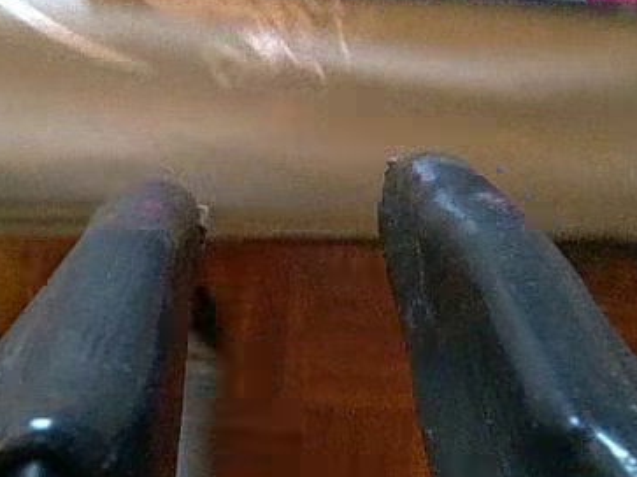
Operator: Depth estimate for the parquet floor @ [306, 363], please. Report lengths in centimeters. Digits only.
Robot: 76.9
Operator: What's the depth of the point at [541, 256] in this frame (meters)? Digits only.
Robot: 0.071
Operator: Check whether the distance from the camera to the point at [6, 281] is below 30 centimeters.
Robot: no
